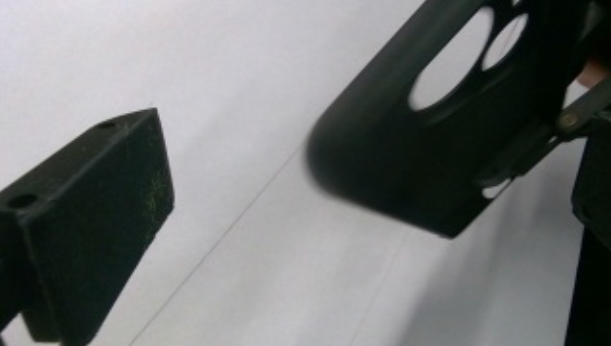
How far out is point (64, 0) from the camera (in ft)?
1.140

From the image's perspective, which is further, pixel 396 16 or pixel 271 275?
pixel 396 16

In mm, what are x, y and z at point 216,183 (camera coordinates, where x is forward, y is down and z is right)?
(268, 6, -55)

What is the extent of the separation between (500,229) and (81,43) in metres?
0.330

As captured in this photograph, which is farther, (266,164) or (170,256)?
(266,164)

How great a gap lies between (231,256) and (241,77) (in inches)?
5.70

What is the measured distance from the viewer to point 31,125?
276mm

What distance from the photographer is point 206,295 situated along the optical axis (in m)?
0.228

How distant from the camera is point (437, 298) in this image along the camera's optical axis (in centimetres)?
24.0

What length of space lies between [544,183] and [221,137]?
9.45 inches

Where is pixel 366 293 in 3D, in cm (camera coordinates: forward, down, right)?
(23.8, 6.9, 3.5)

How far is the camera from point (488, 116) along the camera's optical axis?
146 millimetres

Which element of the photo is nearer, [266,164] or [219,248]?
[219,248]

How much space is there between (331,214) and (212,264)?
3.02 inches

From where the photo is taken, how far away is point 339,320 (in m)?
0.228

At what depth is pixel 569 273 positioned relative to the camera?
0.849 feet

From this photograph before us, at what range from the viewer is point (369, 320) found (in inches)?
9.03

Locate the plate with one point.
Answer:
[439,123]
